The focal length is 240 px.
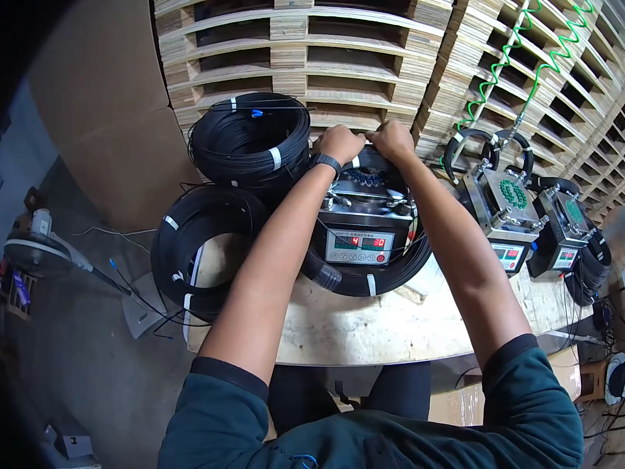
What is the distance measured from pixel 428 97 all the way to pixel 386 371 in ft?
3.371

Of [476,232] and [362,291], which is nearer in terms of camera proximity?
[476,232]

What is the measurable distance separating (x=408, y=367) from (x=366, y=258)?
36.9cm

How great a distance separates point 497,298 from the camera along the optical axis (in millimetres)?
210

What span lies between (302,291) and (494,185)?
0.612 metres

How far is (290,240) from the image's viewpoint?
0.294 meters

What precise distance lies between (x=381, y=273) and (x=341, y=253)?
0.343ft

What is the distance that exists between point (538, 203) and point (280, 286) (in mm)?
981

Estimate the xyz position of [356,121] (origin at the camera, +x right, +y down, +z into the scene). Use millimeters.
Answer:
(173, -483, 930)

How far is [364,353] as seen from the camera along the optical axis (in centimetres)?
55.6

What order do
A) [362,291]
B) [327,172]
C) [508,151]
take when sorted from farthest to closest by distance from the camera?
[508,151] > [362,291] > [327,172]

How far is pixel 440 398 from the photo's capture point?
1.914ft

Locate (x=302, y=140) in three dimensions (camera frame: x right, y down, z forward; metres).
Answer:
(-0.030, -0.241, 0.586)

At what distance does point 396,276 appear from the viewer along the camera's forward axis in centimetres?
51.9

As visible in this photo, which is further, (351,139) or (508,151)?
(508,151)

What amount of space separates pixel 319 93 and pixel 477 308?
0.896 meters

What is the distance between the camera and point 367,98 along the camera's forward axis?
2.679ft

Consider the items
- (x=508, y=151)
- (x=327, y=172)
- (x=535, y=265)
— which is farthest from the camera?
(x=508, y=151)

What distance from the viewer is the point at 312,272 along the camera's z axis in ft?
1.709

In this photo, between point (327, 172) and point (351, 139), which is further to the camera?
point (351, 139)

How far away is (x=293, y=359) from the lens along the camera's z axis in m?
0.548

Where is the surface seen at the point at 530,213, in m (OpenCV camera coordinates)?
(0.597, -0.069, 0.462)

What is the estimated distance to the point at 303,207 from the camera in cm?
32.1
